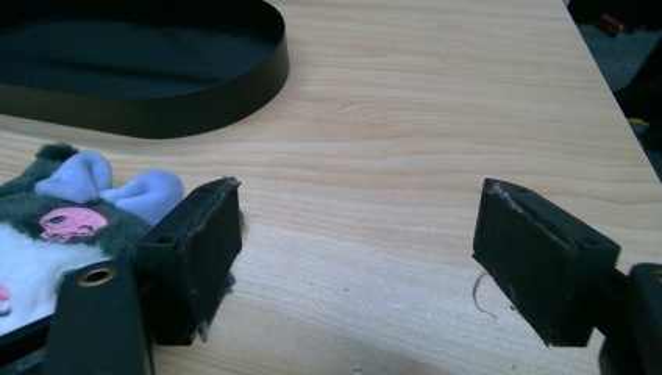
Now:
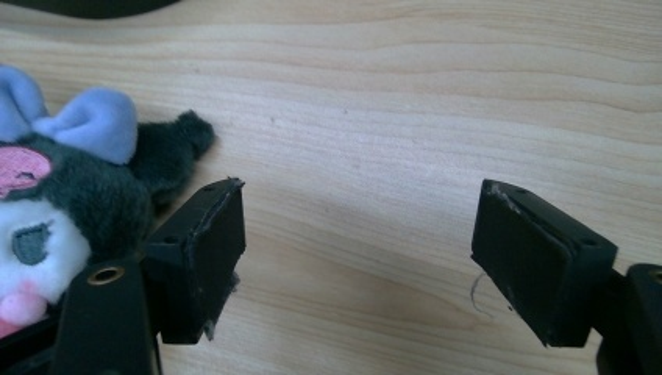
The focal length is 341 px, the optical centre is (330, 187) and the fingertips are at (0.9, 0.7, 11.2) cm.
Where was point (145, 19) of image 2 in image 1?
[195, 138]
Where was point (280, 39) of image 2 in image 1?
[304, 152]
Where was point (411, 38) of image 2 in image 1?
[413, 150]
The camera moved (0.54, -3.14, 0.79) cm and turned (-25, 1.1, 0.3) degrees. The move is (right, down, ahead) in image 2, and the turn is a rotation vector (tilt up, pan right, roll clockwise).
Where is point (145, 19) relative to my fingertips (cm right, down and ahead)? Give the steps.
In image 1: (195, 138)
Lens distortion: small
With the camera's turn undone = (195, 138) rotated by (25, -1.1, -0.3) degrees = (161, -36)
Shift in y = -36 - 19 = -55 px
Pixels from centre = -36 - 187 = -223 px
Depth = (focal length × move down - pixels from centre × move ahead) / shift = (341 × (-3.14) - (-223) × 0.79) / (-55) = (-1070.74 - (-176.17)) / (-55) = -894.57 / (-55) = 16.3 cm
Right of the camera = (x - centre x) × depth / focal length = (145 - 330) × 16.3 / 341 = -8.8 cm
Down from the camera = (y - centre y) × depth / focal length = (19 - 187) × 16.3 / 341 = -8.0 cm
Offset = (right, down, depth) - fingertips = (-8.8, -8.0, 16.3) - (0.9, 0.7, 11.2) = (-9.7, -8.7, 5.1) cm
Between the fingers? no
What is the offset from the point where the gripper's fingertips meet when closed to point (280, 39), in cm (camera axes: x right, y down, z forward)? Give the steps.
In image 1: (304, 152)
Lens distortion: small
With the camera's turn undone = (304, 152) rotated by (25, -1.1, -0.3) degrees = (292, -17)
Shift in y = -17 - 39 = -56 px
Pixels from centre = -17 - 187 = -204 px
Depth = (focal length × move down - pixels from centre × move ahead) / shift = (341 × (-3.14) - (-204) × 0.79) / (-56) = (-1070.74 - (-161.16)) / (-56) = -909.58 / (-56) = 16.2 cm
Right of the camera = (x - centre x) × depth / focal length = (280 - 330) × 16.2 / 341 = -2.4 cm
Down from the camera = (y - centre y) × depth / focal length = (39 - 187) × 16.2 / 341 = -7.0 cm
Offset = (right, down, depth) - fingertips = (-2.4, -7.0, 16.2) - (0.9, 0.7, 11.2) = (-3.3, -7.7, 5.0) cm
Between the fingers? no
